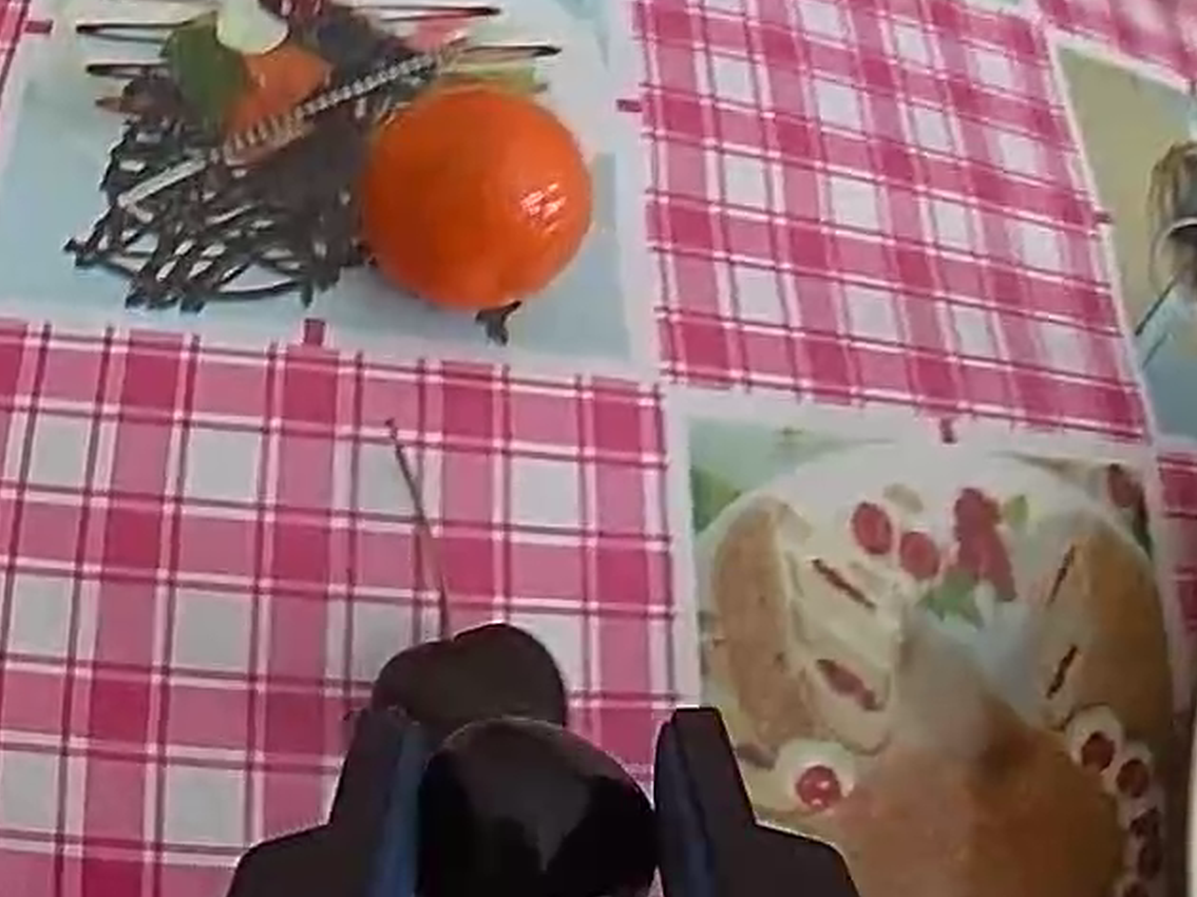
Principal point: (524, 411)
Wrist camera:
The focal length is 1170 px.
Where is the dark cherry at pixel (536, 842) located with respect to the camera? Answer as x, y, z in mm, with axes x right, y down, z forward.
(1, 39, 111)
